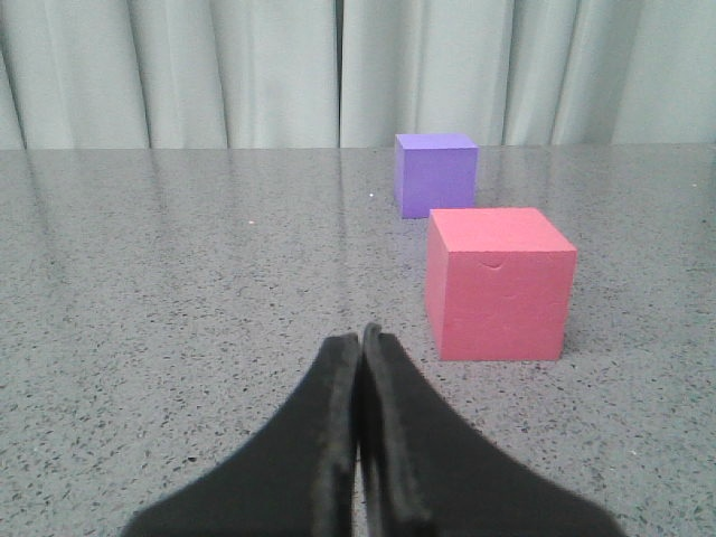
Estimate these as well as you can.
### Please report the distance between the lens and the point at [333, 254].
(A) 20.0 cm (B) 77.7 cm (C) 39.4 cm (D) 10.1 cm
(C) 39.4 cm

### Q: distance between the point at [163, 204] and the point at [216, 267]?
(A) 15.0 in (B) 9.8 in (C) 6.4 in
(C) 6.4 in

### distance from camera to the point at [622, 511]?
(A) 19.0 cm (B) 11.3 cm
(A) 19.0 cm

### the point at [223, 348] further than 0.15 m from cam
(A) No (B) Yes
(B) Yes

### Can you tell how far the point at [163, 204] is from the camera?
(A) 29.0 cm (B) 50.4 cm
(B) 50.4 cm

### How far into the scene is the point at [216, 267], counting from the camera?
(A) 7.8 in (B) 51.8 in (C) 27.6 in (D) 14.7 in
(D) 14.7 in

